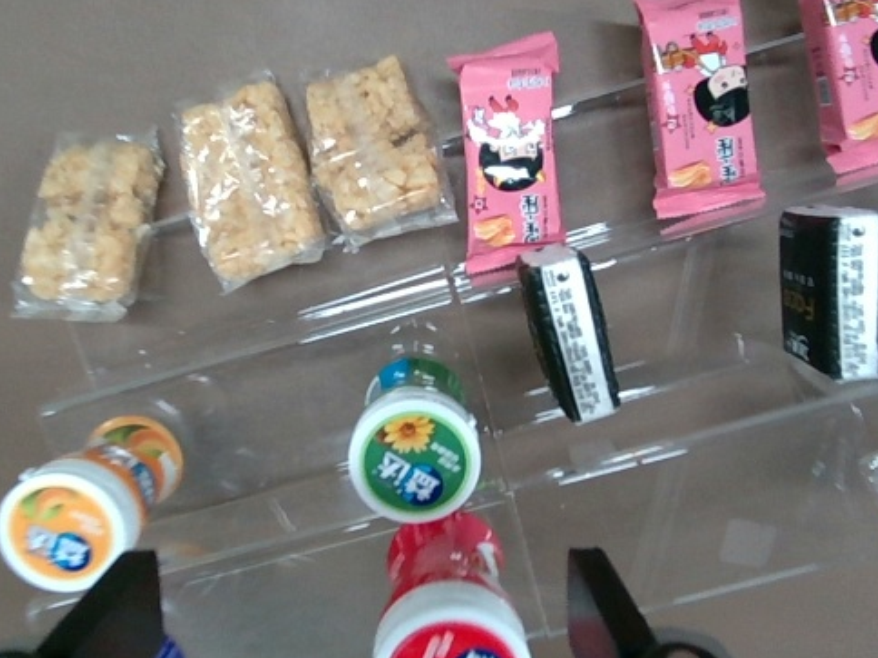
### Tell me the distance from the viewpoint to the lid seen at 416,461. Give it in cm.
28.5 cm

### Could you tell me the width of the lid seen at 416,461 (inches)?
2.1 in

